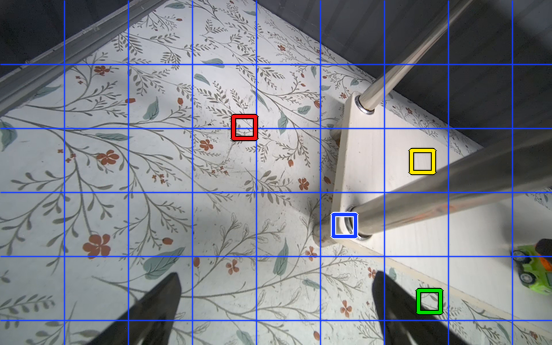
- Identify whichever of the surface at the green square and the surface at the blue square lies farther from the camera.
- The surface at the green square, it's more distant.
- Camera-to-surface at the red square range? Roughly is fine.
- Estimated at 26 centimetres.
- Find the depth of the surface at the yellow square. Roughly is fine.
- 25 centimetres or so.
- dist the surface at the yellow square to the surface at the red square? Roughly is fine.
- 24 centimetres or so.
